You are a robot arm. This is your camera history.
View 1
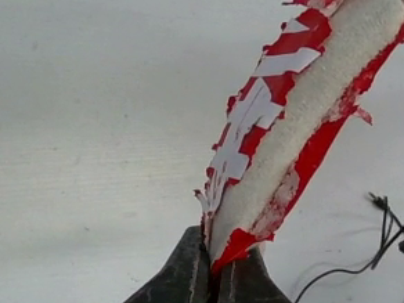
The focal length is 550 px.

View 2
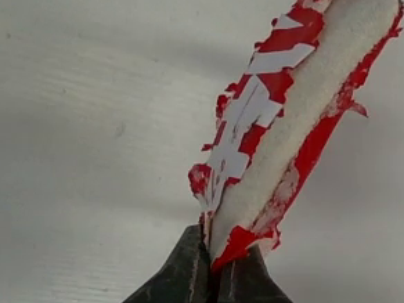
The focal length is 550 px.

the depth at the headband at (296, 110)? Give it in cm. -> 10.6 centimetres.
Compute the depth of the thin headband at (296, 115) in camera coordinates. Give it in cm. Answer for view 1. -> 10.7 centimetres.
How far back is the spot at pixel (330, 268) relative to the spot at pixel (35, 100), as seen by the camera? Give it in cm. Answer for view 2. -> 4.5 centimetres.
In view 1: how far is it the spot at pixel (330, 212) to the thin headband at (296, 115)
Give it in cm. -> 44.5 centimetres.
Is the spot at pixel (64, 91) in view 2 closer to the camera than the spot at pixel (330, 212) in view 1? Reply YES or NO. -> YES.
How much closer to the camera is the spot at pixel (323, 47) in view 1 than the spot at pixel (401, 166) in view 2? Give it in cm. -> 22.4 centimetres.
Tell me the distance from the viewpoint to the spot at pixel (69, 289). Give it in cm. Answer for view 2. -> 28.3 centimetres.
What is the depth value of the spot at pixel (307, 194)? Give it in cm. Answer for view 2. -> 31.4 centimetres.
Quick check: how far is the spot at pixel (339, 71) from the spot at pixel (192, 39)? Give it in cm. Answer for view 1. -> 41.1 centimetres.
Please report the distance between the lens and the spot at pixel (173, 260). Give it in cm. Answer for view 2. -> 11.8 centimetres.
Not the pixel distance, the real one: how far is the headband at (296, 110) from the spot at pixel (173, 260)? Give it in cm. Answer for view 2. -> 4.2 centimetres.
